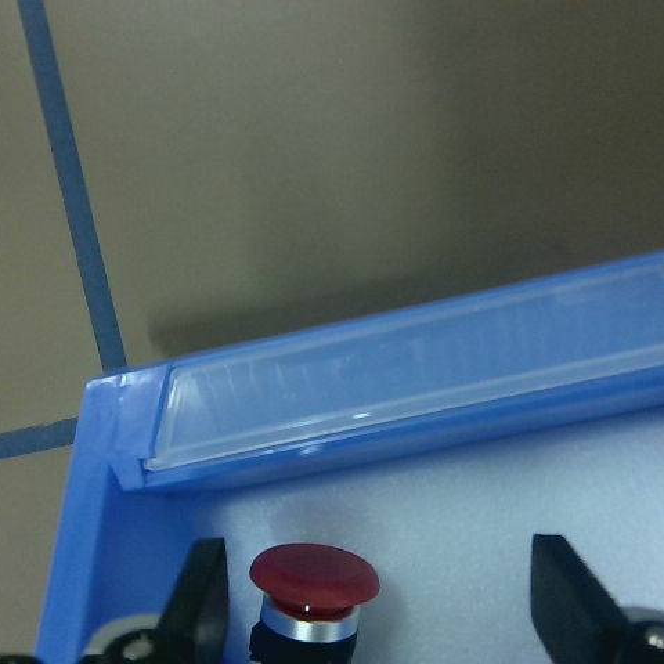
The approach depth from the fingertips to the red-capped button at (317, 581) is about 18 mm.
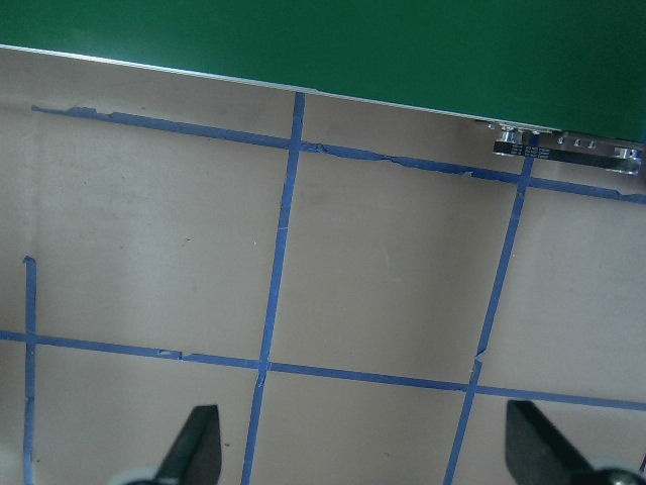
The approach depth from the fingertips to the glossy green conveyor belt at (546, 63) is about 242 mm.
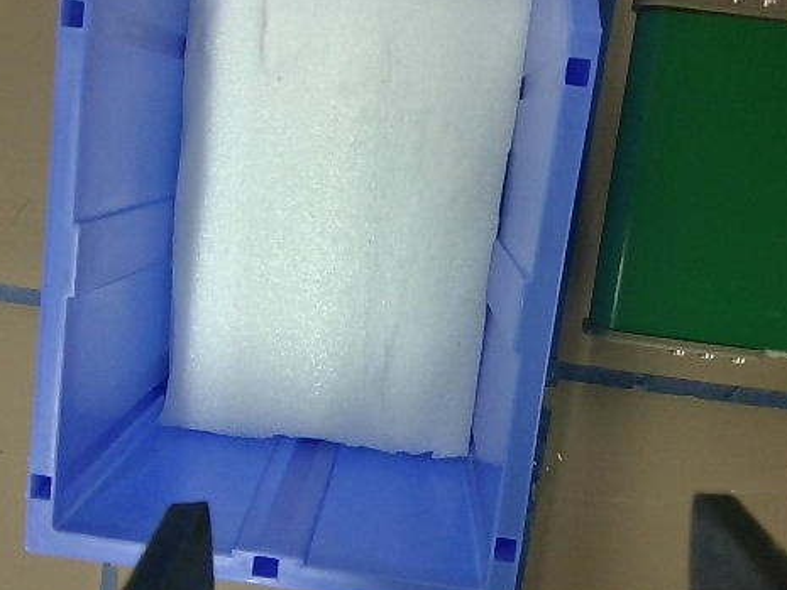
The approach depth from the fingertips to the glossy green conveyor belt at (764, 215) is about 212 mm.
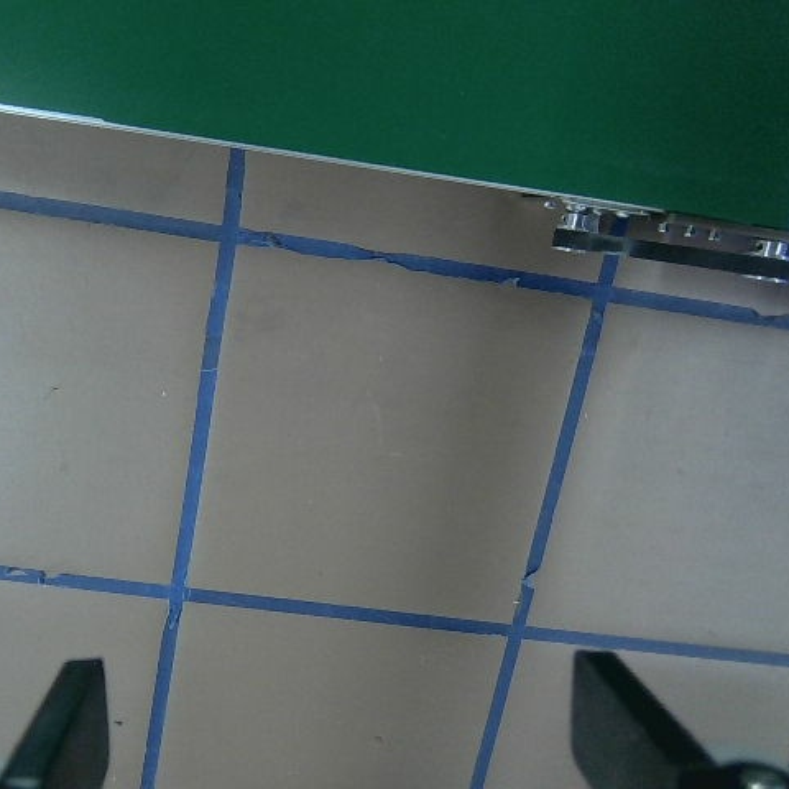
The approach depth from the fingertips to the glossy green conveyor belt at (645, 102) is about 242 mm.
